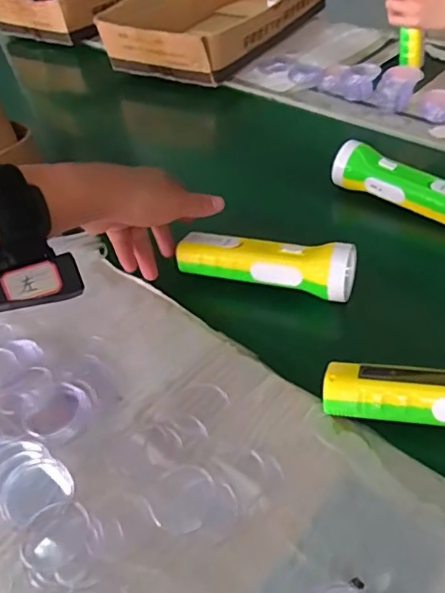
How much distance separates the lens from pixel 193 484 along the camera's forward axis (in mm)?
363

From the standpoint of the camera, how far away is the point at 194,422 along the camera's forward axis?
1.322 feet

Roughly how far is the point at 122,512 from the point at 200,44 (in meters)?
0.646

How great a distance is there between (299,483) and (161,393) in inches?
5.13

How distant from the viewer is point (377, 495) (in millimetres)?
343

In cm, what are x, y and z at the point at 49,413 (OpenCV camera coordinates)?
(-12.7, 8.8, 41.4)

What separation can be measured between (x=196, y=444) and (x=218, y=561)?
8.3 centimetres

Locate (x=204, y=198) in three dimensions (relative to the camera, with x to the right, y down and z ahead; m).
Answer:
(-0.013, -0.089, 0.487)

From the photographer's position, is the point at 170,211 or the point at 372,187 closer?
the point at 170,211

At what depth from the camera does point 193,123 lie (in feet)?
3.041

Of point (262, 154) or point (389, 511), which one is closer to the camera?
point (389, 511)

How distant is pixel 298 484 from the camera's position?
1.167 feet

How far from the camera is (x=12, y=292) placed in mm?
392

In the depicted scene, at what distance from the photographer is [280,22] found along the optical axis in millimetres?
891

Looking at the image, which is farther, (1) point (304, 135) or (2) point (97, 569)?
(1) point (304, 135)

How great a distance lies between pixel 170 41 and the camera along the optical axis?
79.4cm

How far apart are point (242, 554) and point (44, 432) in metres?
0.170

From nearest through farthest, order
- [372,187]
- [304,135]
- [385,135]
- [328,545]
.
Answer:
1. [328,545]
2. [372,187]
3. [385,135]
4. [304,135]

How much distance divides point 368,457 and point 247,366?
0.121 m

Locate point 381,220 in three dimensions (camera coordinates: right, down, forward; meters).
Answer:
(0.183, -0.087, 0.591)

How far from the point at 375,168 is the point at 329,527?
1.243 ft

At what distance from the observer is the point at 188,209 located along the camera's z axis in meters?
0.478

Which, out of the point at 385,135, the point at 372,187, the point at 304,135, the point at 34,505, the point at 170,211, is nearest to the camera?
the point at 34,505
